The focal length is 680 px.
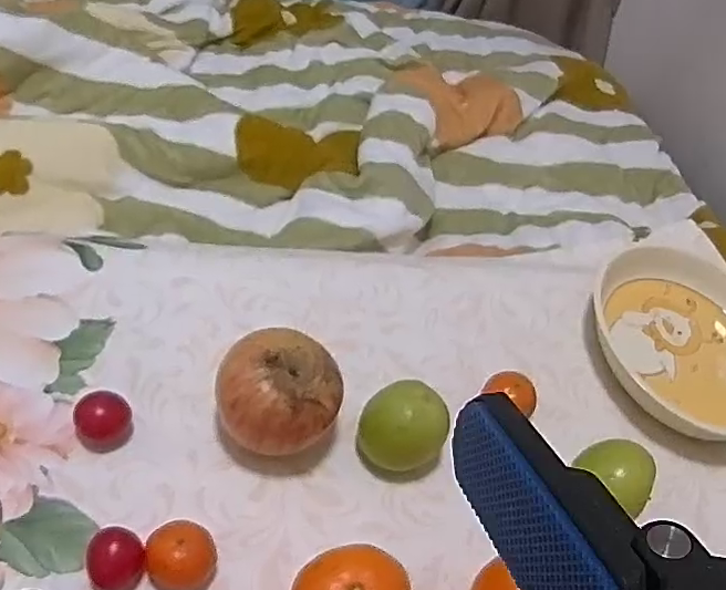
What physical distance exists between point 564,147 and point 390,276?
0.676 metres

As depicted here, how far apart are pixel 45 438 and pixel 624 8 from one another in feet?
5.044

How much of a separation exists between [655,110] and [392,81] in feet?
2.267

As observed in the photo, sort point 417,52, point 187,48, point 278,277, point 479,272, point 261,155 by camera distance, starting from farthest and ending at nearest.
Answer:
point 417,52 > point 187,48 > point 261,155 > point 479,272 > point 278,277

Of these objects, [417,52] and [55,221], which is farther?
[417,52]

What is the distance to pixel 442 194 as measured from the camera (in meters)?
0.960

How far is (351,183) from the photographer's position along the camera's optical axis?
81.6 cm

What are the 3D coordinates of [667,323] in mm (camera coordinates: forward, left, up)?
(539, -261, -31)

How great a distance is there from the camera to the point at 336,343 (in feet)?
1.523

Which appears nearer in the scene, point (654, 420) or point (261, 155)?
point (654, 420)

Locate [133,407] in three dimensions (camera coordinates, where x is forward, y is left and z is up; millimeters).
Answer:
(392, 135, -70)

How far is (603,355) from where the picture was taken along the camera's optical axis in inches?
19.92

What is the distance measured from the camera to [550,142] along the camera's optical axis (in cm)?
108.7

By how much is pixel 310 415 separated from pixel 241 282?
6.22 inches

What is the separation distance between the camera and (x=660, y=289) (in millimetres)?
566

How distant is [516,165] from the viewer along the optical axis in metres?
1.042

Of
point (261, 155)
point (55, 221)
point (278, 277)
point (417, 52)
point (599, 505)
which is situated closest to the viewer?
point (599, 505)

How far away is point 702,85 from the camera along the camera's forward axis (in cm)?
121.7

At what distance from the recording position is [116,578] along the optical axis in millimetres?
299

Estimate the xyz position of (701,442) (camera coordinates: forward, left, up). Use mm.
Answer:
(461, -260, -115)

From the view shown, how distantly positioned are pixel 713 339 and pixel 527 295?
17.9cm

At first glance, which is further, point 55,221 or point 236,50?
point 236,50

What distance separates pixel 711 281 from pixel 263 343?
16.56 inches
